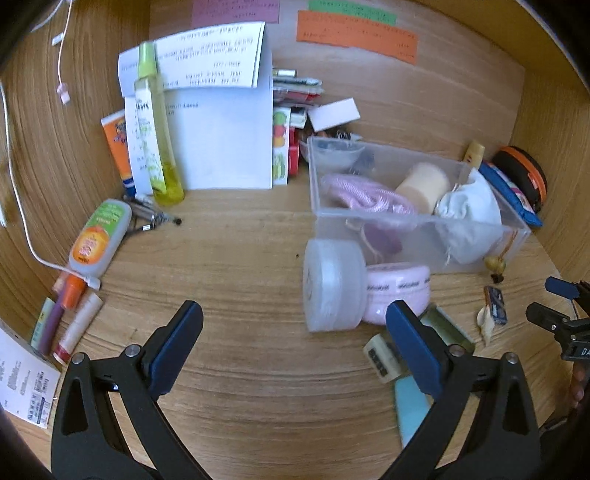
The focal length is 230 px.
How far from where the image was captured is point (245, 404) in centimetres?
11.8

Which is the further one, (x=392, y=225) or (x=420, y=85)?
(x=420, y=85)

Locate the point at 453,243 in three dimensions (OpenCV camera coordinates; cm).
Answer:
(14.5, 0.4, 17.2)

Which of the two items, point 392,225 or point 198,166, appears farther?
point 198,166

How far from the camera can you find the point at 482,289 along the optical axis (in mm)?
190

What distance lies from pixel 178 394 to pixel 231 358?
5.0cm

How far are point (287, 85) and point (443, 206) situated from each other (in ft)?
0.781

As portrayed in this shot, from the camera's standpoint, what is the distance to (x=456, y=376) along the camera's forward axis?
0.049 m

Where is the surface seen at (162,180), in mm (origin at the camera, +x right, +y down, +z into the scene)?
(-168, -74, 245)

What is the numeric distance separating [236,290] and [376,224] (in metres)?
0.126

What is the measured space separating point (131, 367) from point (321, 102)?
407 mm

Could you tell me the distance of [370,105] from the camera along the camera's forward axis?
1.096 ft

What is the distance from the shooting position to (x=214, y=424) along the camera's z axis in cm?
10.4

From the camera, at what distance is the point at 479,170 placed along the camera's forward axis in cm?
34.7

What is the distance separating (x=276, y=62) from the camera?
0.937 feet

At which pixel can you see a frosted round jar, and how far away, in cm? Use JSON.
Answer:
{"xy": [334, 284], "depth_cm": 12.5}

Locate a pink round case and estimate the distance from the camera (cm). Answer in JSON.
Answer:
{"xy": [400, 292], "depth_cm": 12.7}

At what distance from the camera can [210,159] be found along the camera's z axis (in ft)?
0.907

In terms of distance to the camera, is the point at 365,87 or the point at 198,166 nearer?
the point at 198,166
